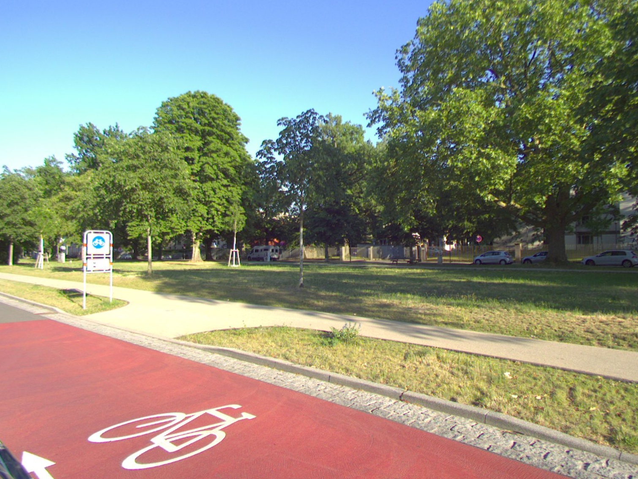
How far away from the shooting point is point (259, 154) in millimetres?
14236

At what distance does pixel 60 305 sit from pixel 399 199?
19.8 metres

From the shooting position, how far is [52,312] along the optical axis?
39.9ft

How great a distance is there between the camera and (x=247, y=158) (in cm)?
4978

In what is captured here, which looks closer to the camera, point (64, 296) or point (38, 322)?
point (38, 322)

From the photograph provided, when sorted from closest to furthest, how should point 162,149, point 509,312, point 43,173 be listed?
point 509,312 → point 162,149 → point 43,173

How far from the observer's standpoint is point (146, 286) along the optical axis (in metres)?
17.7

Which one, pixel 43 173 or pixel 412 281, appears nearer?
pixel 412 281

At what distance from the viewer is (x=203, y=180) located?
45255 mm

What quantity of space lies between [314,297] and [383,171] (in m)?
17.4

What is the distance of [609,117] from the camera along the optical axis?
756cm

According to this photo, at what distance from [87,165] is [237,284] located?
237 feet

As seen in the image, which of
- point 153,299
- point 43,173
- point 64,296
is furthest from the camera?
point 43,173

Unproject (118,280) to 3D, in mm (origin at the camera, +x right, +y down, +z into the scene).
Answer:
(-9924, 1938, 21016)

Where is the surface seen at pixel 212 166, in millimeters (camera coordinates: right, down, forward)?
(-11381, -7639, 45040)

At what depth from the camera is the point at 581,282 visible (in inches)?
586

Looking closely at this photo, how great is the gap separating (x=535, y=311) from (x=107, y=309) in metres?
11.0

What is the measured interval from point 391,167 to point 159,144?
14.8 metres

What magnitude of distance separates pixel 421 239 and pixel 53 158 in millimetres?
67837

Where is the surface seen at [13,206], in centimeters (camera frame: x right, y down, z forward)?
(-3035, -317, 4229)

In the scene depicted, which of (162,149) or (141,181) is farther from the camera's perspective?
(162,149)

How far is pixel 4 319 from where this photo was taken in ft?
34.6

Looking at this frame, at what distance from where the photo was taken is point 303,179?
44.7 ft
